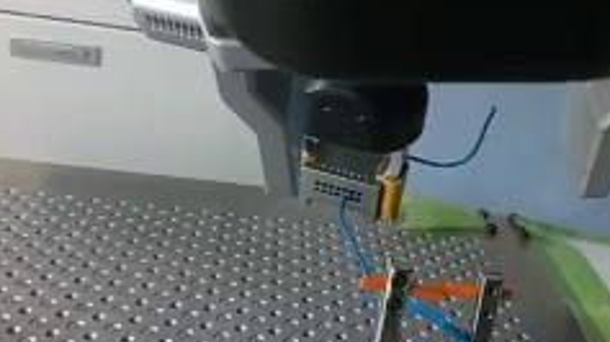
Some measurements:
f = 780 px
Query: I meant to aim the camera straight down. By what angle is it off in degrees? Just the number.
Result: 69
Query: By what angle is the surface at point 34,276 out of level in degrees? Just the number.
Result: 0
